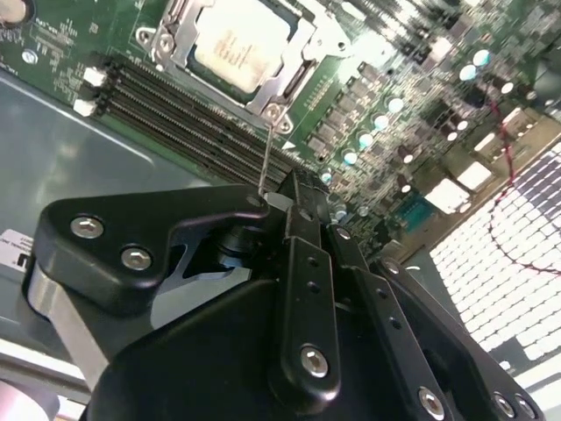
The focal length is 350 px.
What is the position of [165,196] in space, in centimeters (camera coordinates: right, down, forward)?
(-3.0, -0.3, 9.0)

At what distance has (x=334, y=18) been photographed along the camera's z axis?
0.602ft

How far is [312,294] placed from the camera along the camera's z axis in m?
0.080

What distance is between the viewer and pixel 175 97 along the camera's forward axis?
0.683 ft

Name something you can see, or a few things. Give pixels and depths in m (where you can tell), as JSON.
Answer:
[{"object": "thin wire locking lever", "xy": [267, 149]}, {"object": "cpu cover", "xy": [294, 54], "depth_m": 0.189}]

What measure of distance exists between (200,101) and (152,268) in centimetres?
16.1

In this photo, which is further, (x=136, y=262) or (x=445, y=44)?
(x=445, y=44)

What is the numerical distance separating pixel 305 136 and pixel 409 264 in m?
0.110

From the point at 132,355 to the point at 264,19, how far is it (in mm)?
174

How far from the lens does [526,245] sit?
6.69 inches

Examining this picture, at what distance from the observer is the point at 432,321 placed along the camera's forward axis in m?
0.098

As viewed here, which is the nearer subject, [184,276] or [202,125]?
[184,276]

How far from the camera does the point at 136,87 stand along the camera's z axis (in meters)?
0.204

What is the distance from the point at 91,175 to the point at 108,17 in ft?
0.283

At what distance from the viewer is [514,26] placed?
184 mm

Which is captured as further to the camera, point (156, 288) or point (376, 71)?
point (376, 71)

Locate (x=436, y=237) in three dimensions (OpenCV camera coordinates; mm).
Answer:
(102, 18, 224)

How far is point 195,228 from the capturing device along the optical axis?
0.296ft
